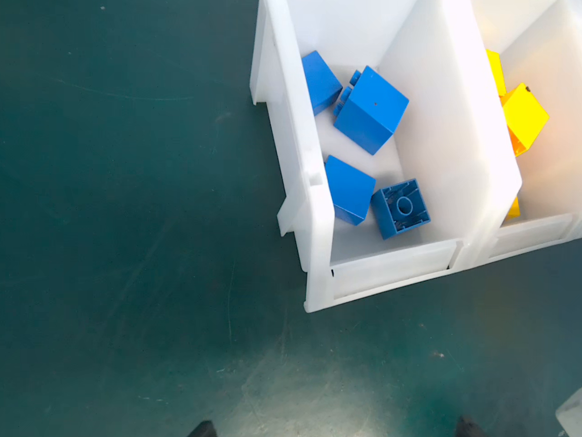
| measured depth of point [450, 180] | 18.6 centimetres |
| measured depth of point [327, 101] | 22.6 centimetres |
| measured depth of point [543, 265] | 24.8 centimetres |
